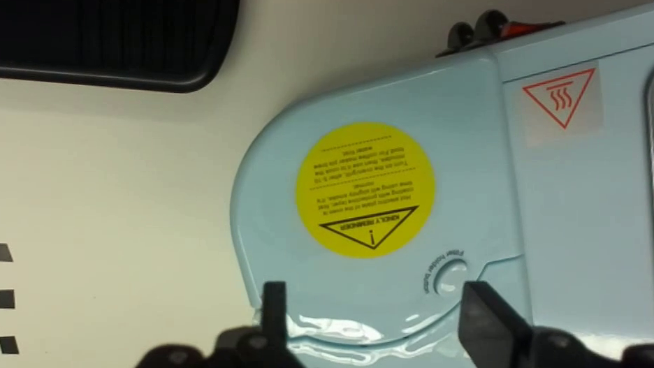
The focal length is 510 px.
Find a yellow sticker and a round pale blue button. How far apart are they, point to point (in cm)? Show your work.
Yellow sticker: at (365, 190), depth ≈ 23.9 cm
Round pale blue button: at (450, 277), depth ≈ 24.9 cm
Offset across the image ≈ 5.9 cm
Depth offset = 24.9 - 23.9 = 1.0 cm
Straight-line distance = sqrt(offset across the image^2 + depth offset^2) = sqrt(5.9^2 + 1.0^2) = 6.0 cm
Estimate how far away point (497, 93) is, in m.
0.226
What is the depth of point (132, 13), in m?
0.416
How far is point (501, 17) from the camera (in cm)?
26.7
